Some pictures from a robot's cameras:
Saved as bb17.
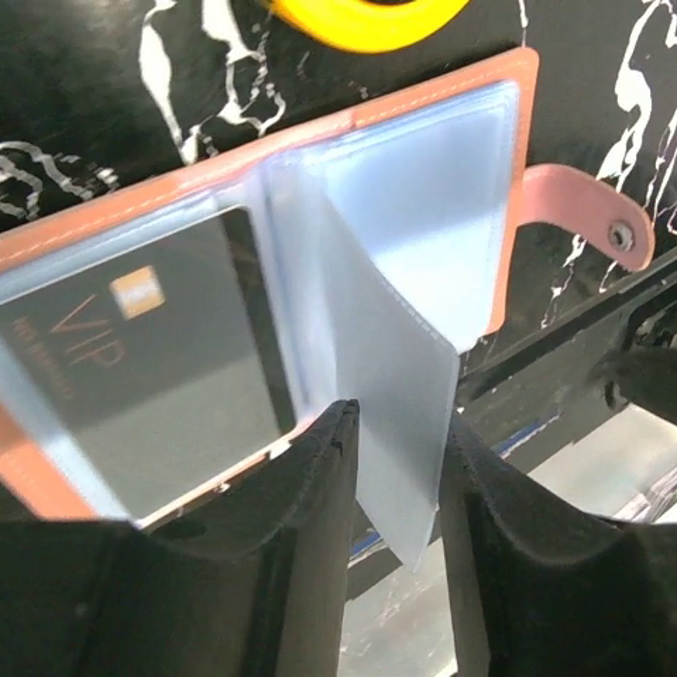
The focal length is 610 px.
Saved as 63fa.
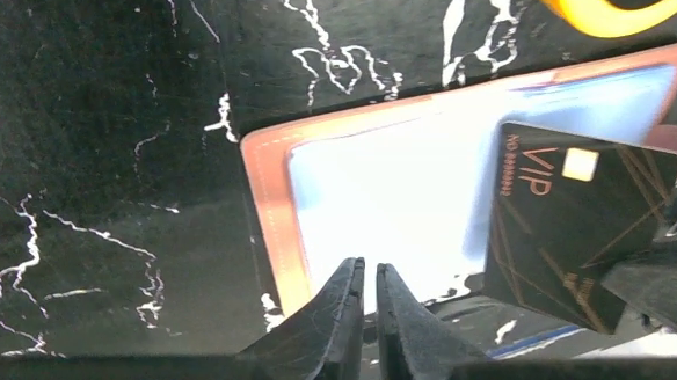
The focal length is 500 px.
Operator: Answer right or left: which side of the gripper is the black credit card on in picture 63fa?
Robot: right
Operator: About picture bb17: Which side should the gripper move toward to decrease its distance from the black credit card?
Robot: left
